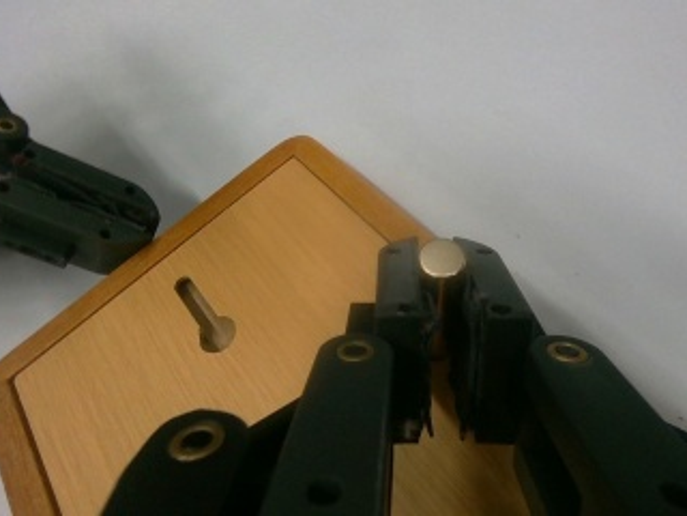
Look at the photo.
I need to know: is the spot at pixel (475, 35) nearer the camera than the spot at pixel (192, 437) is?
no
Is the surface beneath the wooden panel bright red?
No, it's pale grey or white.
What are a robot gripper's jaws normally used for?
Gripping and holding objects.
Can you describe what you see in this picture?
Dark gripper jaws hold a small metal piece with a round top above a wooden panel with a keyhole-shaped slot, while another dark gripper part rests near the panel's left edge on a pale surface.
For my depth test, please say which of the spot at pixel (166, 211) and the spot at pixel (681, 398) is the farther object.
Comparing the spot at pixel (681, 398) and the spot at pixel (166, 211), the more distant object is the spot at pixel (166, 211).
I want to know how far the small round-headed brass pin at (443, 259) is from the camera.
Seen from the camera, the small round-headed brass pin at (443, 259) lies at a depth of 8.7cm.
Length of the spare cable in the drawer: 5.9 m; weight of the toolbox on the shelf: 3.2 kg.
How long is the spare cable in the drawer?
The spare cable in the drawer is 5.9 m long.
